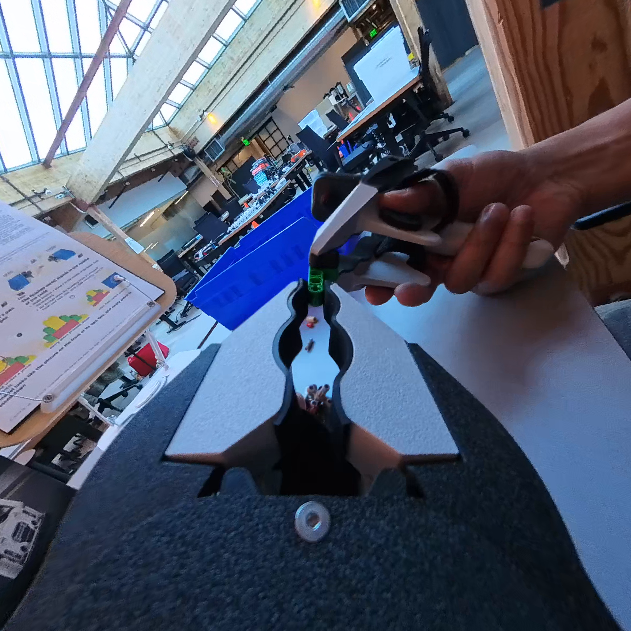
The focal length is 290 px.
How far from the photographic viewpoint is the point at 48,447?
4.567 ft

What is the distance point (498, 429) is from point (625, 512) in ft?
0.328

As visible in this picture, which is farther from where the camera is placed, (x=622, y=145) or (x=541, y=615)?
(x=622, y=145)

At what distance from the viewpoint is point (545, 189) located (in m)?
0.200

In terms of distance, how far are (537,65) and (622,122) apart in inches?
19.51

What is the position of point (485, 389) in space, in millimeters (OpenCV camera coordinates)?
(105, 46, 180)

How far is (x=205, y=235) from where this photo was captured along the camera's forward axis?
412.0 cm

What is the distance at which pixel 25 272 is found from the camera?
1.602 feet

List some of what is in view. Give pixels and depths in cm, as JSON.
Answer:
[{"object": "wooden post", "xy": [558, 64], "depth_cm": 51.5}, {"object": "blue bin", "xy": [263, 271], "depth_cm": 45.9}, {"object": "white table", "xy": [497, 365], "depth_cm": 18.6}, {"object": "wooden stand", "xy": [138, 269], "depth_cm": 55.7}]

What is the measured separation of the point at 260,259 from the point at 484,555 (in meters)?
0.432

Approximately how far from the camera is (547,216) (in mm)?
198

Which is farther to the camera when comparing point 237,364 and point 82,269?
point 82,269

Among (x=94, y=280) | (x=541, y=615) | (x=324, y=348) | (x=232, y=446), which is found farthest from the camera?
(x=94, y=280)

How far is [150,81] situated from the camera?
4.812m

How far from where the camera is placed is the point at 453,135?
10.630 feet

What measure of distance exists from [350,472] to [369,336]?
0.138 meters

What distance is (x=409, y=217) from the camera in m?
0.171

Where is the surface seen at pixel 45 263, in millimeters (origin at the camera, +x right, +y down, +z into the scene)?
(-462, -89, 506)
